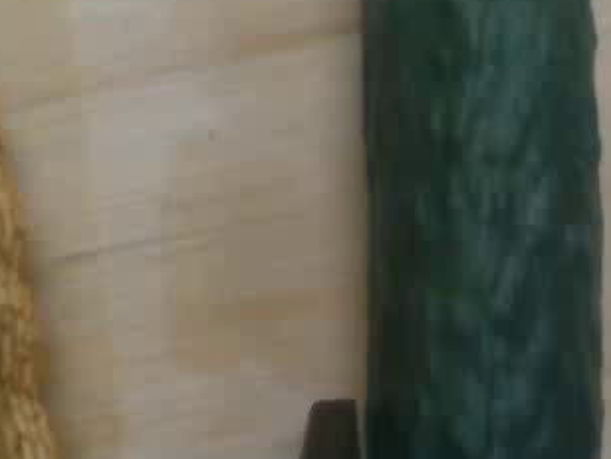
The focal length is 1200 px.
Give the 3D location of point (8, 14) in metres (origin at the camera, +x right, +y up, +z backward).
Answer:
(-0.059, 0.043, -0.249)

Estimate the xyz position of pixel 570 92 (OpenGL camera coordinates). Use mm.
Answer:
(39, 20, -175)

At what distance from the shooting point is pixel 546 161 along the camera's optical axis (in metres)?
0.171

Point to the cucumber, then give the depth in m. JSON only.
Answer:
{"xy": [485, 185], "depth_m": 0.170}

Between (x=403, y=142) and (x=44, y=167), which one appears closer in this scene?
(x=403, y=142)

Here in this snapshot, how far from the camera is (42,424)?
200mm

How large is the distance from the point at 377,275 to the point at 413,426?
0.082 ft

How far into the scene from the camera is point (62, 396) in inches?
9.24

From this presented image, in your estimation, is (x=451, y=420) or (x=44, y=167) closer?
(x=451, y=420)

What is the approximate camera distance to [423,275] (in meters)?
0.173

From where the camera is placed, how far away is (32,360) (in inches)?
8.02

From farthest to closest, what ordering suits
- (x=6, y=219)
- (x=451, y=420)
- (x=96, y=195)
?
(x=96, y=195), (x=6, y=219), (x=451, y=420)

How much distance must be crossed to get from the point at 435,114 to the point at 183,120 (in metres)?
0.074

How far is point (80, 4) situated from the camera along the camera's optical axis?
244 millimetres

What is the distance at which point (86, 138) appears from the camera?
24.0cm

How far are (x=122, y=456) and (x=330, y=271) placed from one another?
53 millimetres

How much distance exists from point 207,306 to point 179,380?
15mm

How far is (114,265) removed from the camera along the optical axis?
235 millimetres
